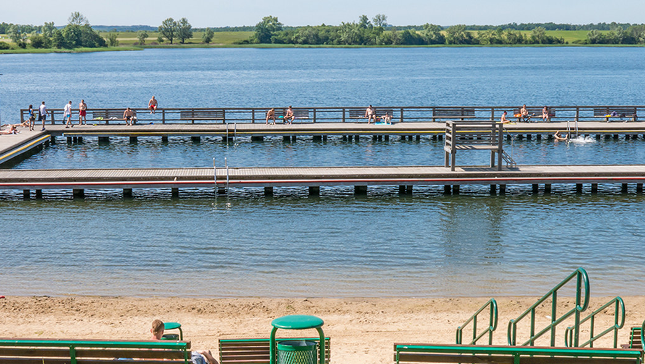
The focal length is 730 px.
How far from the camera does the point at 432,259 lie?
2027cm

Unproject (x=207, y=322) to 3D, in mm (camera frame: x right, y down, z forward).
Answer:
(-2379, 2903, 15098)

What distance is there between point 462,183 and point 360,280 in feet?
35.7

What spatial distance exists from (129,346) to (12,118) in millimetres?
62080

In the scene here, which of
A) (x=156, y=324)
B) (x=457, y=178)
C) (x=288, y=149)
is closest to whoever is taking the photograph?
(x=156, y=324)

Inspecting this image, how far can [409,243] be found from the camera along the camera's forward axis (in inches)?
861

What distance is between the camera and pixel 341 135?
4322 cm

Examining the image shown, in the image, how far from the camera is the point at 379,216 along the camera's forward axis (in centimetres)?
2519

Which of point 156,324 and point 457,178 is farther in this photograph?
point 457,178

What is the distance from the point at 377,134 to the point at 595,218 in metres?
19.1

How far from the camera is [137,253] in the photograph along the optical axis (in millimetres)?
20730

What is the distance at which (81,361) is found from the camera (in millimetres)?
7447

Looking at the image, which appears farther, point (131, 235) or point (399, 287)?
point (131, 235)

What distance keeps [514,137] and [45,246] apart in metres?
29.9

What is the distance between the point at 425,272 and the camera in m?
19.1

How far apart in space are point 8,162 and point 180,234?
14812mm

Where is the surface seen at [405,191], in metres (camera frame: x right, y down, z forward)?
(3.26, 0.36, 28.57)

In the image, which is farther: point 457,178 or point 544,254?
point 457,178

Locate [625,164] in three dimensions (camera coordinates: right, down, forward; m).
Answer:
(12.99, -0.74, 31.40)

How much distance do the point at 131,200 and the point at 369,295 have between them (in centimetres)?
1353

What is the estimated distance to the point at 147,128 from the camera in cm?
4256

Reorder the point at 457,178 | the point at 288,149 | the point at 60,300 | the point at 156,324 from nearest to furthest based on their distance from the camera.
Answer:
the point at 156,324 < the point at 60,300 < the point at 457,178 < the point at 288,149

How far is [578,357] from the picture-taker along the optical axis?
273 inches
